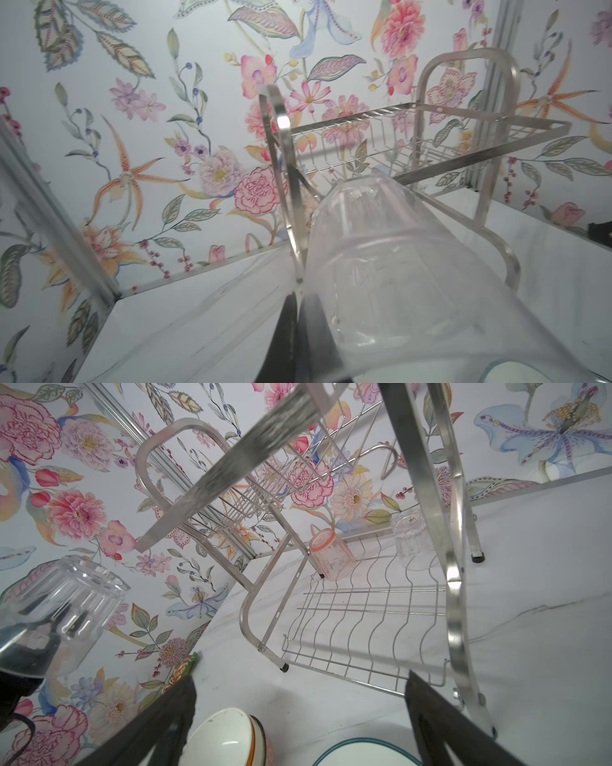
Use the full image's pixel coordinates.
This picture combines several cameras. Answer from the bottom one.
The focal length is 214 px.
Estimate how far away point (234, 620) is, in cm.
68.6
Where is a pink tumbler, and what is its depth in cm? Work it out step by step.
Pixel: (332, 555)
Endpoints: (315, 558), (343, 540)
Apparent size = sqrt((343 - 315)**2 + (558 - 540)**2) = 33 px
Actual size ~ 6.1 cm
Depth = focal length * actual size / apparent size = 214 * 6.1 / 33 = 39.6 cm
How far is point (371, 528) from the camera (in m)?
0.610
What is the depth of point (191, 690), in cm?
9.3
